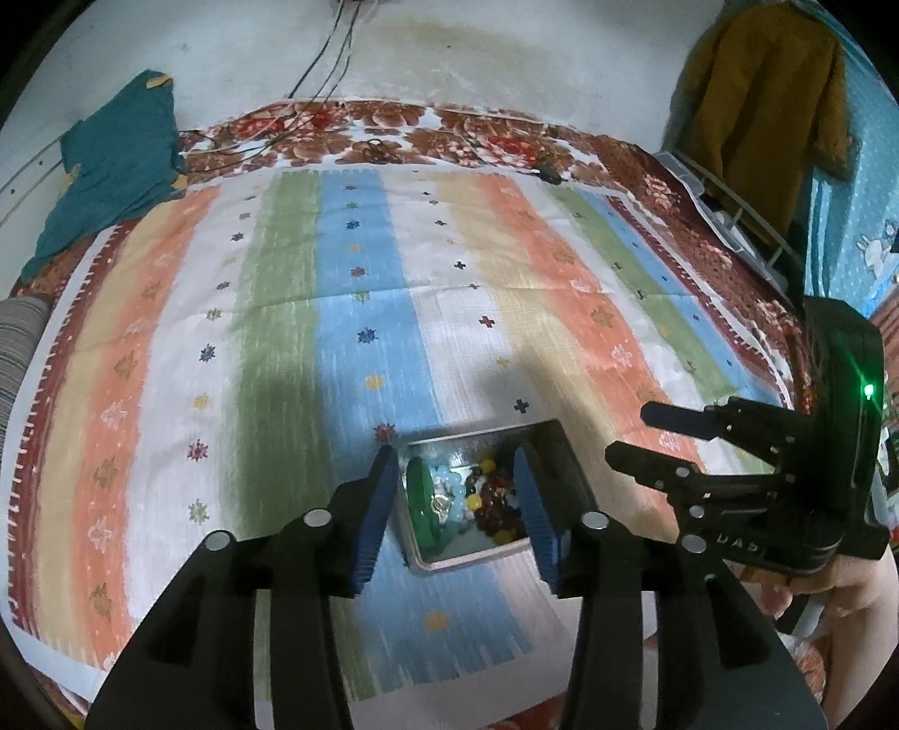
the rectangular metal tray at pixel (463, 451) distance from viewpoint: 11.0 inches
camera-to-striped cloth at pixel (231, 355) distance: 12.5 inches
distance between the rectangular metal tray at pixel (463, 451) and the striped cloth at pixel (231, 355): 10.4 inches
